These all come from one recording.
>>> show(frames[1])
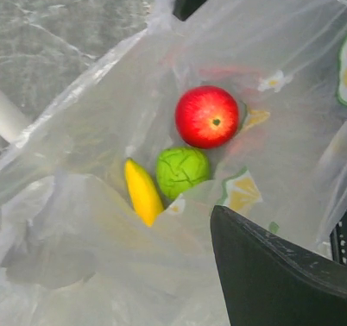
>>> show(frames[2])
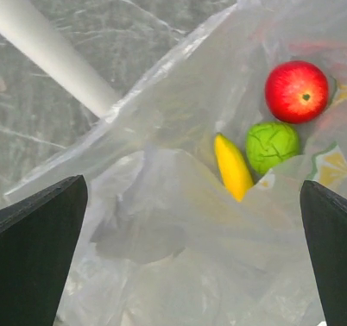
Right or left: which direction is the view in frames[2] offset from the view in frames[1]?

left

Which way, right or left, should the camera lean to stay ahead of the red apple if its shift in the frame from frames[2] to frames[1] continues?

left

